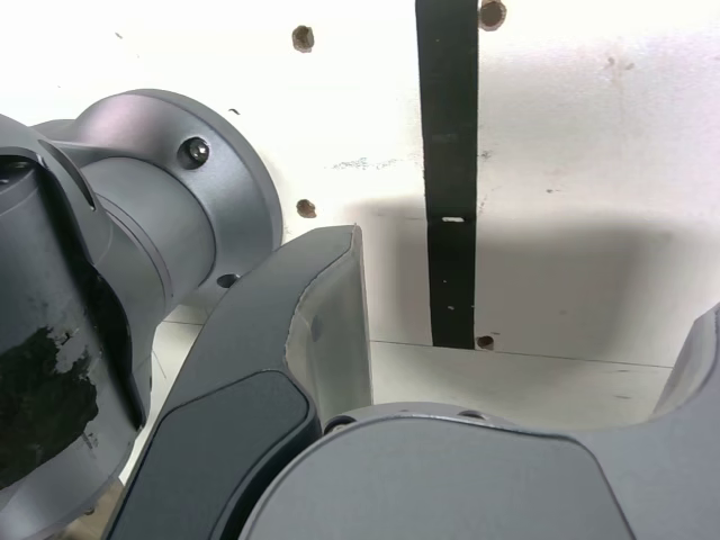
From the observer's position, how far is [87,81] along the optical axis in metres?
0.19

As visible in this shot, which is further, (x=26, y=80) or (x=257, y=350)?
(x=26, y=80)

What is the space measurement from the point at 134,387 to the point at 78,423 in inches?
0.95

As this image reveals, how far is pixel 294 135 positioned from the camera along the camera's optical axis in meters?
0.18

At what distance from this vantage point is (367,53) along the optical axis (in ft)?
0.50

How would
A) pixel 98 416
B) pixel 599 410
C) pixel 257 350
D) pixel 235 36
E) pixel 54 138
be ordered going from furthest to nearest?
pixel 599 410 > pixel 54 138 > pixel 235 36 > pixel 98 416 > pixel 257 350

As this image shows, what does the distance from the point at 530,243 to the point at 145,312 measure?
14.6 centimetres

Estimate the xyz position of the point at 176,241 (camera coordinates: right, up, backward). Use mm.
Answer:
(-67, 11, -162)

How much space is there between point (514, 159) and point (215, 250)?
125 mm

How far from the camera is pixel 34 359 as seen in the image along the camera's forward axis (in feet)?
0.37

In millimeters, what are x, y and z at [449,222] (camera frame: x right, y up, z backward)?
(38, 20, -179)

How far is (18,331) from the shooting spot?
4.26 inches

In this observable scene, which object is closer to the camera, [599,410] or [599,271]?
[599,271]

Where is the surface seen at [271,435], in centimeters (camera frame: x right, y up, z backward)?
(-1.2, -2.4, -6.4)

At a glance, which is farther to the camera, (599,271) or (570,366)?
(570,366)

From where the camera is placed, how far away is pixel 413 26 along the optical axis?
14.5 centimetres

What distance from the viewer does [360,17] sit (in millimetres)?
147

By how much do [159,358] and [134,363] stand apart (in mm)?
140

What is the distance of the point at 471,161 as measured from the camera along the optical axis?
0.16 metres

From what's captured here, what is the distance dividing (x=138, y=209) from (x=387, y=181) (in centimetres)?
9.3

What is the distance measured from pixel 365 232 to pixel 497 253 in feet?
0.18

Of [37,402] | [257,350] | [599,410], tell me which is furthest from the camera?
[599,410]

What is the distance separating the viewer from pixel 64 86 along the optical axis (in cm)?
19.0
